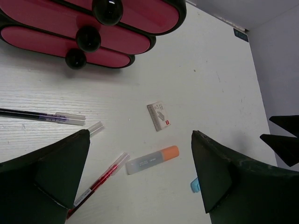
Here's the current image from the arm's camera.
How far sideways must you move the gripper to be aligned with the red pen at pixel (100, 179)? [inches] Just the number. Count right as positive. -2.6
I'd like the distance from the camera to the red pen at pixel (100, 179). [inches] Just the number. 11.4
